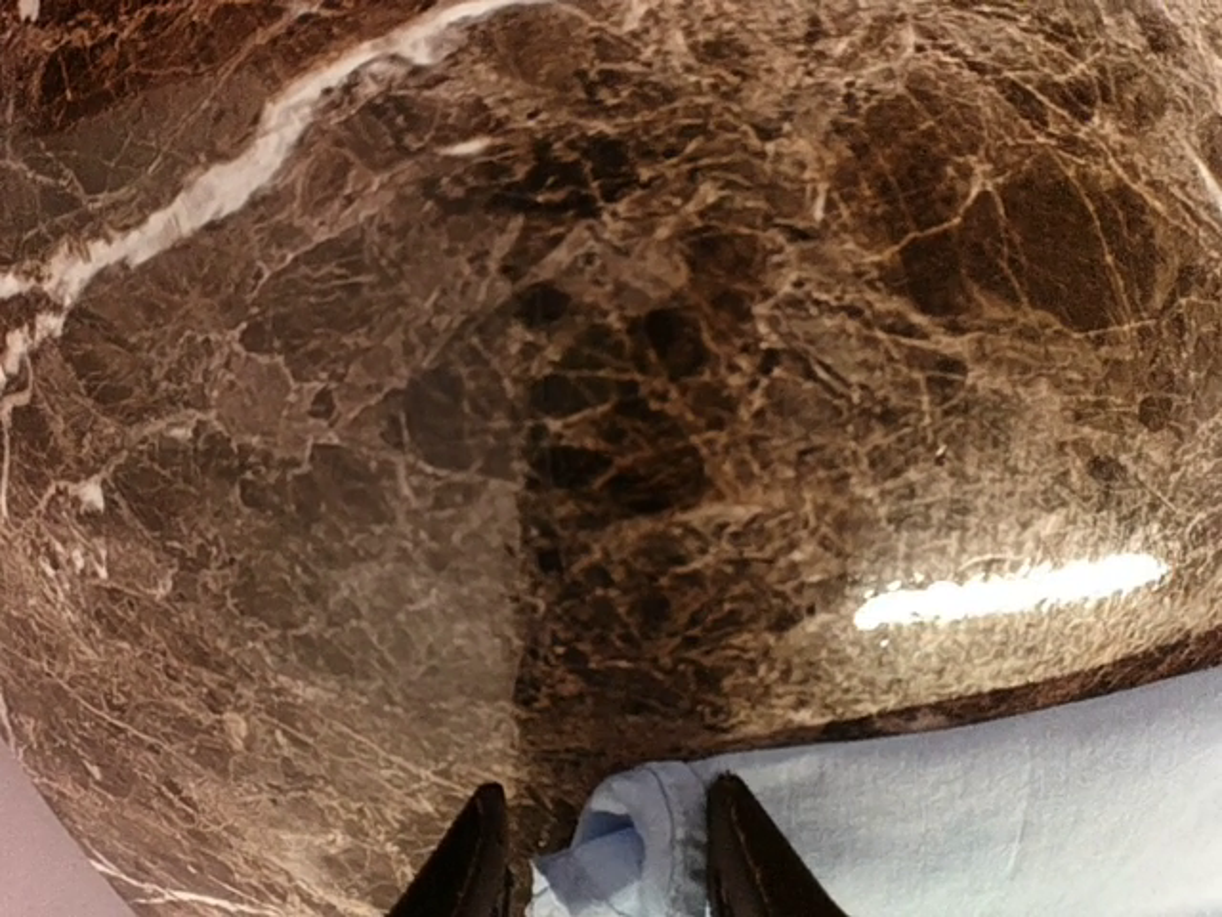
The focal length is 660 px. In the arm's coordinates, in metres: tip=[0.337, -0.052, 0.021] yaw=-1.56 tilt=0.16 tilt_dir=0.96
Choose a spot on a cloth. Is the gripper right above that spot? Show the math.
Cloth: at (1075, 810)
Going straight down, the gripper lands at: (610, 807)
Offset right in the image ≈ 0.082 m
Offset up in the image ≈ -0.004 m
Image right, in the arm's axes = (cos(yaw), sin(yaw)) = (cos(-1.56), sin(-1.56)) = (0.011, -1.000)
Image up, in the arm's axes = (-sin(yaw), cos(yaw)) = (1.000, 0.011)
Move = offset right * image right + offset up * image up = 0.082 * (0.011, -1.000) + (-0.004) * (1.000, 0.011) = (-0.003, -0.082) m
Target = tip + move = (0.337, -0.052) + (-0.003, -0.082) = (0.334, -0.134) m
Length of the move = sqrt((-0.003)^2 + (-0.082)^2) = 0.082 m
Lined up (within 0.02 m)? 0.082 >= 0.02, so no
